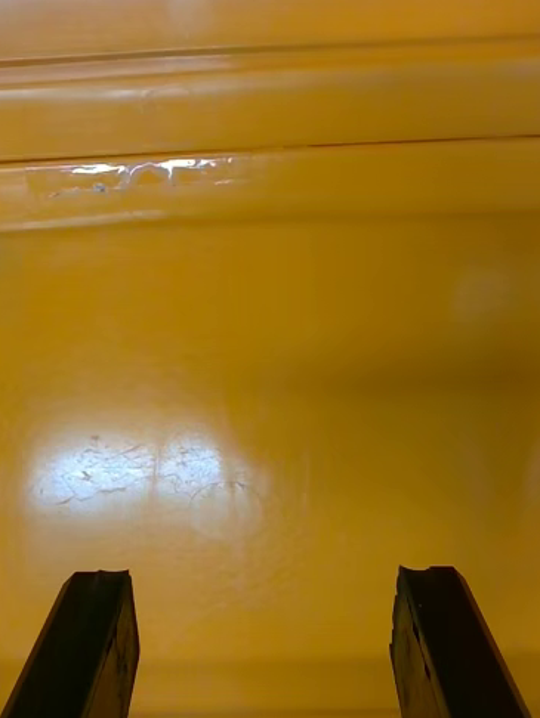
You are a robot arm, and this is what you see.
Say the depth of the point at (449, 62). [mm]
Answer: About 162 mm.
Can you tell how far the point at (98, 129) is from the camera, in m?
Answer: Looks like 0.172 m.
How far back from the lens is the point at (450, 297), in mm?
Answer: I'd say 198 mm.
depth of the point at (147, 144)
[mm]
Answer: 174 mm or so.
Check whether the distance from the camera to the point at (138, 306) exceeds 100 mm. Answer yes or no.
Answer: yes
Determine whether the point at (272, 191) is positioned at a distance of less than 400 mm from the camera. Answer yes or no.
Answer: yes
